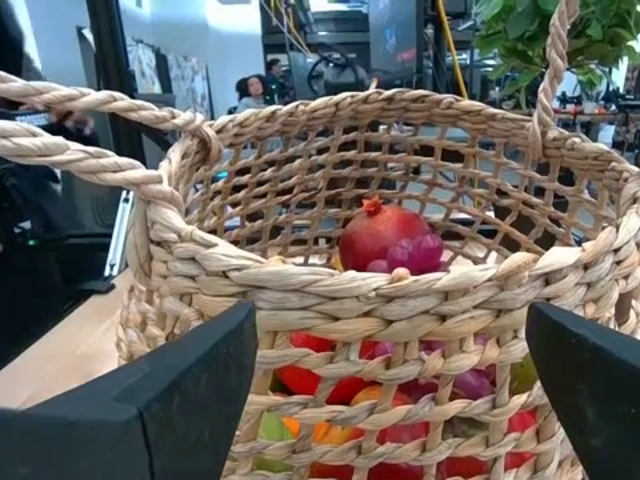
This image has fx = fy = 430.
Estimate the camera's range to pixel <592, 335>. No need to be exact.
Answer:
Pixel <592, 335> is at a depth of 80 millimeters.
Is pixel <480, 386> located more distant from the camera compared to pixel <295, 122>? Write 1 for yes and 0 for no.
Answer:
0
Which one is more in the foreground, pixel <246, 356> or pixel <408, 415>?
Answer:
Of the two, pixel <246, 356> and pixel <408, 415>, the one nearest the camera is pixel <246, 356>.
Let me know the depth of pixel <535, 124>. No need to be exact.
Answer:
The z-distance from the camera to pixel <535, 124> is 280 millimeters.
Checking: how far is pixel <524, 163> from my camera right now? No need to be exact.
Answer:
Pixel <524, 163> has a depth from the camera of 315 millimeters.
